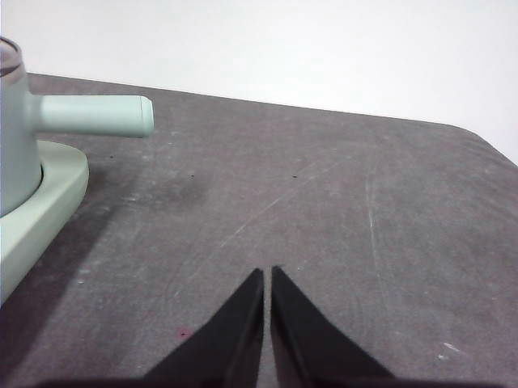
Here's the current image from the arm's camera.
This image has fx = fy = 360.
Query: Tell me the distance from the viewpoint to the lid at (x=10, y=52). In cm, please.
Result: Roughly 24.8 cm
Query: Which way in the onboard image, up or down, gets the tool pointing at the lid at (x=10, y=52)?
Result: Up
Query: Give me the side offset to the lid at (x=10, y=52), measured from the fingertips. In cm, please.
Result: Left: 17.4 cm
